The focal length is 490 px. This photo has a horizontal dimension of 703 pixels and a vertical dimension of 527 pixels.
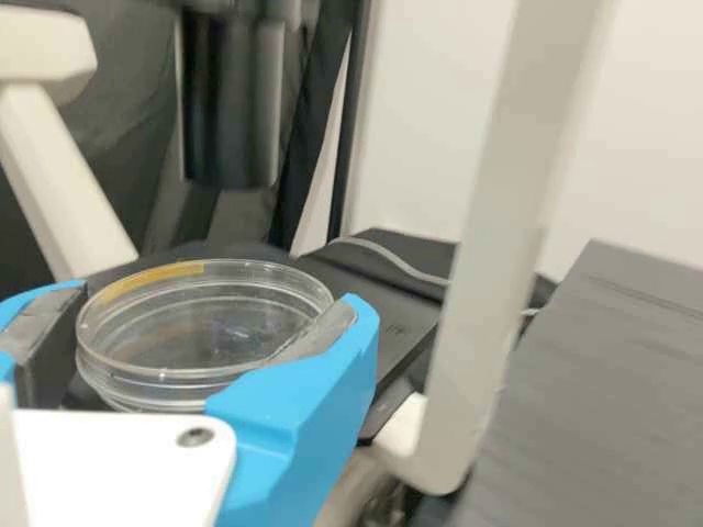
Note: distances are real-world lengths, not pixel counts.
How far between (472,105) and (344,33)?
0.975ft

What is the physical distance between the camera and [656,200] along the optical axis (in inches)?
31.83

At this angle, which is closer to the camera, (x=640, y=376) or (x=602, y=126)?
(x=640, y=376)

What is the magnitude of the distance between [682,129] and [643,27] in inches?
6.52

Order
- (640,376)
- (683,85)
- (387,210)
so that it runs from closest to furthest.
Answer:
(640,376) < (683,85) < (387,210)

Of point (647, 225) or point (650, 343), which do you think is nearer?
point (650, 343)

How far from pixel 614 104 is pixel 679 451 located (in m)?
0.684

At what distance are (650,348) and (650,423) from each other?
0.343ft

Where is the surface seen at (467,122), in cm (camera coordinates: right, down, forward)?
(21.7, -26.2, 92.5)

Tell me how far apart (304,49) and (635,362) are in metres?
0.894

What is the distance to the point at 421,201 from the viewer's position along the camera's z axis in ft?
3.321

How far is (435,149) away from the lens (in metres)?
0.971

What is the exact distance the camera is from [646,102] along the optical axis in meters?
0.778

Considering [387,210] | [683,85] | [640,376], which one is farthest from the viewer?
[387,210]

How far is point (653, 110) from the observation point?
0.777 m

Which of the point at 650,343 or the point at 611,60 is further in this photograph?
the point at 611,60

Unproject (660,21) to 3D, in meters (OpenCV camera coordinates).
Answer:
(0.463, -0.362, 0.740)

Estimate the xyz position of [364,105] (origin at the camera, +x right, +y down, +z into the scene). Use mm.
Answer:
(27, -326, 1030)

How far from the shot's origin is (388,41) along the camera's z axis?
965 millimetres

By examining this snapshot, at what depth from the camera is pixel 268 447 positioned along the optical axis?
7.0 centimetres

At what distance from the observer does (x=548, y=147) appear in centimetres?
14.2

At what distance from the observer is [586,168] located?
846 mm

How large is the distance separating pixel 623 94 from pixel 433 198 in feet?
1.194
